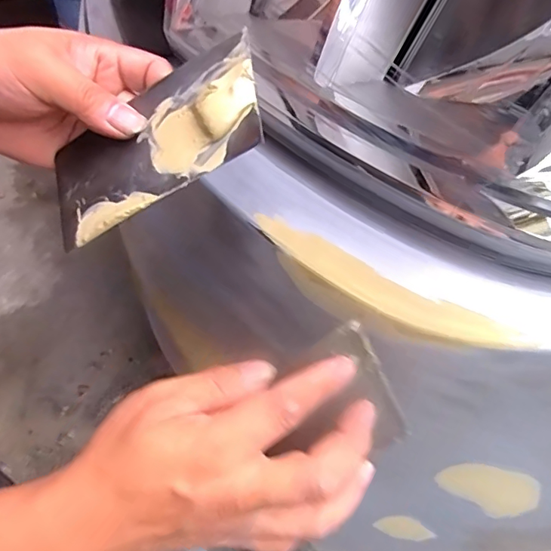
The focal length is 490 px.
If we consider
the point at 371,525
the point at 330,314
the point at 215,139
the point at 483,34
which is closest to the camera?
the point at 215,139

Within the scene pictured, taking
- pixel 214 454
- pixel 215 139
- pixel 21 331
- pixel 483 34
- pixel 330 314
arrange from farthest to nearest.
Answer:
pixel 21 331 > pixel 483 34 > pixel 330 314 > pixel 215 139 > pixel 214 454

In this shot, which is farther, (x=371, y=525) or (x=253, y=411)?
(x=371, y=525)

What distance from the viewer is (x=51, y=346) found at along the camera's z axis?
3.905 ft

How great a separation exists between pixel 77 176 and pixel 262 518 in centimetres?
21.0

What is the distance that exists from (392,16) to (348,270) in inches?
9.15

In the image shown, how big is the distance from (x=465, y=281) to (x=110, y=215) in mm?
188

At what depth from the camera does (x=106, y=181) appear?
0.272 meters

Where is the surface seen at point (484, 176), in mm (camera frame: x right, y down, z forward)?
(104, -49, 246)

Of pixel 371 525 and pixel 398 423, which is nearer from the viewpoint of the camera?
pixel 398 423

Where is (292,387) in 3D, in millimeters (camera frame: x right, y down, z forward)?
(8, 53, 235)

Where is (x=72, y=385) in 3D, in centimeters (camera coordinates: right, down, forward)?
(-45.8, 24.7, 110.8)

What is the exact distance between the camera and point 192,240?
0.375 metres

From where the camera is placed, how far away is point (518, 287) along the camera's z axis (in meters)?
0.242

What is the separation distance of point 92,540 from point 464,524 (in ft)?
0.928

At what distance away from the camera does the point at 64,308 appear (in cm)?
127.6

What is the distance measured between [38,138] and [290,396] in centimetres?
21.4

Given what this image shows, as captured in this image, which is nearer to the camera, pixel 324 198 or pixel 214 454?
pixel 214 454

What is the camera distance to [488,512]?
35.0cm

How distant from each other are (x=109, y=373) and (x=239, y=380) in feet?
3.192

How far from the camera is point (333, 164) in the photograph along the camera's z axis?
0.292m

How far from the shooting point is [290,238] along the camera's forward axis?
0.295m

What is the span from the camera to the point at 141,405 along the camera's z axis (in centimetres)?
23.3
